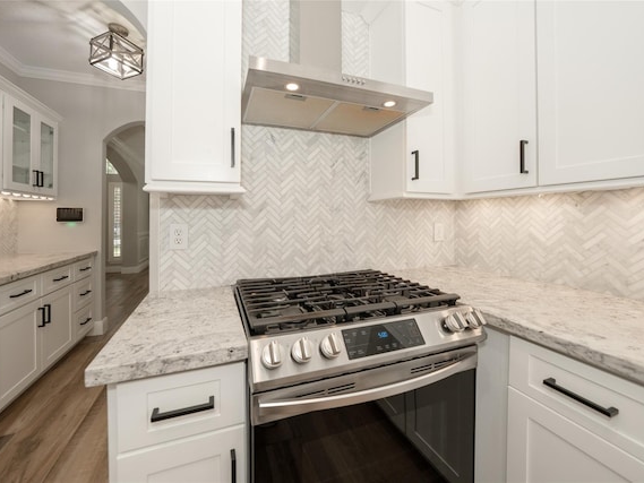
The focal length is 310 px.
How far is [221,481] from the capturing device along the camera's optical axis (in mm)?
832

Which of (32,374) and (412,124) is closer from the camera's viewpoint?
(412,124)

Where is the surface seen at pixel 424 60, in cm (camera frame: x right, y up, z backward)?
(54, 94, -157)

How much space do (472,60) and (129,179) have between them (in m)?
8.00

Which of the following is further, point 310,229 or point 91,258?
point 91,258

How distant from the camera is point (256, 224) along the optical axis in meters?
1.63

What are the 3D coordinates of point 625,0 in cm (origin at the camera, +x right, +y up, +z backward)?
(100, 79, -98)

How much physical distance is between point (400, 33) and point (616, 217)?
1.32 m

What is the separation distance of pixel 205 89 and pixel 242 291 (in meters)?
0.85

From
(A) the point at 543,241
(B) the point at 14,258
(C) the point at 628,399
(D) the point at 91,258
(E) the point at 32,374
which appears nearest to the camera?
(C) the point at 628,399

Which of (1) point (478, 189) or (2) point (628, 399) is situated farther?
(1) point (478, 189)

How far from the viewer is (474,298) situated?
1.25 meters

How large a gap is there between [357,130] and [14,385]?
9.27ft

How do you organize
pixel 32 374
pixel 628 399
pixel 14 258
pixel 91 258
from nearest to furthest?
pixel 628 399
pixel 32 374
pixel 14 258
pixel 91 258

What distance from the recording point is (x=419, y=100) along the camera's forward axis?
1309 millimetres

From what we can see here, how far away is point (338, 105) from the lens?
138 cm

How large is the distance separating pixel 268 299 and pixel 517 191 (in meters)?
1.19

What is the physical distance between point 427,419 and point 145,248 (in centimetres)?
867

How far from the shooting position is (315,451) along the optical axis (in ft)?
2.96

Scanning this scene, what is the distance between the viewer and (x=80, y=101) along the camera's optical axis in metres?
3.41

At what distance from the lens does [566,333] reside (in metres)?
0.86

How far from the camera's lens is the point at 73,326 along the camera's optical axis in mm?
2974

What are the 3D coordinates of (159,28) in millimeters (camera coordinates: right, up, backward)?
(-634, 831, -1208)
